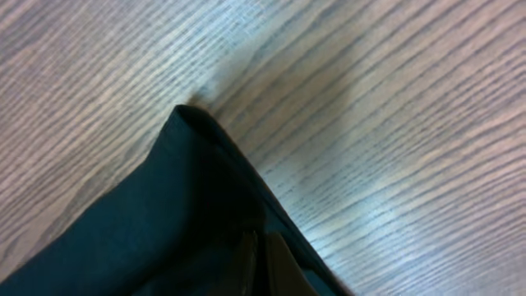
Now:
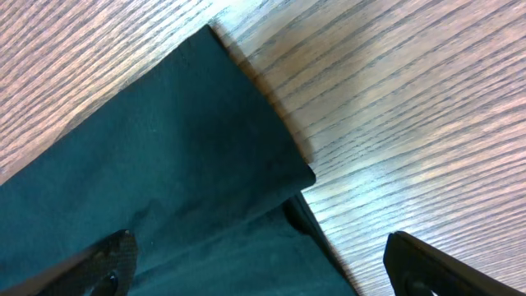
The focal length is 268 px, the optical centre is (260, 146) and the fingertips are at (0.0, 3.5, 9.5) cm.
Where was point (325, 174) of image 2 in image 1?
[323, 211]
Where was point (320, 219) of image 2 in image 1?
[324, 255]
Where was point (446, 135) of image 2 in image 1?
[430, 161]
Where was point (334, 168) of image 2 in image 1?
[332, 204]
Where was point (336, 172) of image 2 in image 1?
[334, 207]
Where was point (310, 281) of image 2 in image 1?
out of view
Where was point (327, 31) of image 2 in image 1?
[306, 85]
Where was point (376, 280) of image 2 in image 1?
out of view
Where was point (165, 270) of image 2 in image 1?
out of view
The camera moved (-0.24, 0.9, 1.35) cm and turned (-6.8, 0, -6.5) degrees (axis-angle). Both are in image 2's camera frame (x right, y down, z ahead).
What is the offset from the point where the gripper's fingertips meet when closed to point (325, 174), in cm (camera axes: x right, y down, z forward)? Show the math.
Same point in image 1: (323, 211)
Lens distortion: small
Corrected for the turn = (323, 211) rotated by (6.8, 0, 6.5) degrees = (316, 185)
Parallax in y = 185 - 174 = 11 px
Pixels from centre = 185 - 146 = 39 px
Depth = (focal length × move down - pixels from centre × move ahead) / parallax = (268 × 0.9 - 39 × 1.35) / 11 = (241.2 - 52.65) / 11 = 188.55 / 11 = 17.1 cm
Right of the camera = (x - centre x) × depth / focal length = (325 - 260) × 17.1 / 268 = 4.1 cm
Down from the camera = (y - centre y) × depth / focal length = (174 - 146) × 17.1 / 268 = 1.8 cm
Offset = (right, down, depth) - fingertips = (4.1, 1.8, 17.1) - (0.0, 3.5, 9.5) = (4.1, -1.7, 7.6) cm
Would the fingertips close on that exact spot? no
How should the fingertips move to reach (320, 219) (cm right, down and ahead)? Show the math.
Same point in image 1: (324, 255)
Lens distortion: small
Corrected for the turn = (324, 255) rotated by (6.8, 0, 6.5) degrees = (311, 226)
Parallax in x = 311 - 320 = -9 px, too small to triangulate
Depth ≈ 19.2 cm
Right of the camera = (x - centre x) × depth / focal length = (320 - 260) × 19.2 / 268 = 4.3 cm
Down from the camera = (y - centre y) × depth / focal length = (219 - 146) × 19.2 / 268 = 5.2 cm
Offset = (right, down, depth) - fingertips = (4.3, 5.2, 19.2) - (0.0, 3.5, 9.5) = (4.3, 1.7, 9.7) cm
Would the fingertips close on that exact spot? no
